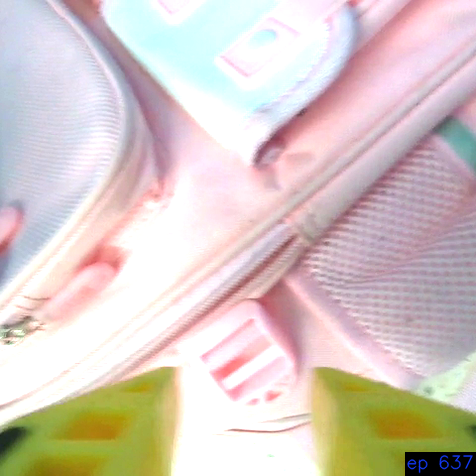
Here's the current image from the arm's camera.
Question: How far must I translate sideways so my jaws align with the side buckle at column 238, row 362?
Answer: Left by 0.2 cm

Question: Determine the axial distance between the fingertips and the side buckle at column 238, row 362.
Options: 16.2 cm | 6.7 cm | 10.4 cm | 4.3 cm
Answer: 4.3 cm

